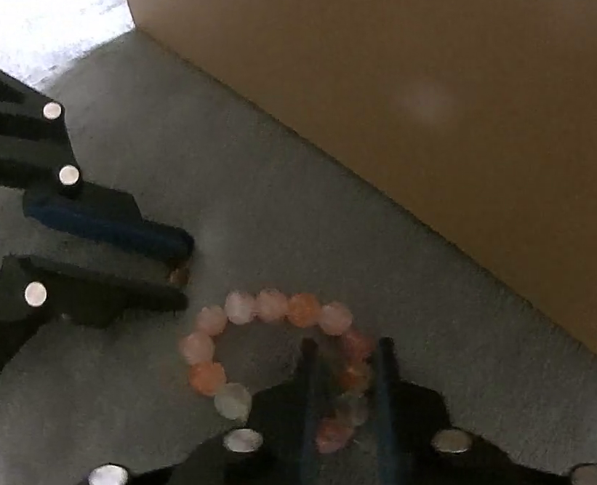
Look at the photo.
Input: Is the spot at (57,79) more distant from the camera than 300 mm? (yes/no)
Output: no
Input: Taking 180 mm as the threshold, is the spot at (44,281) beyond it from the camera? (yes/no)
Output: no
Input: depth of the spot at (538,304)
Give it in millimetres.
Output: 112 mm
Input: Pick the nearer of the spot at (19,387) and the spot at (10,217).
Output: the spot at (19,387)
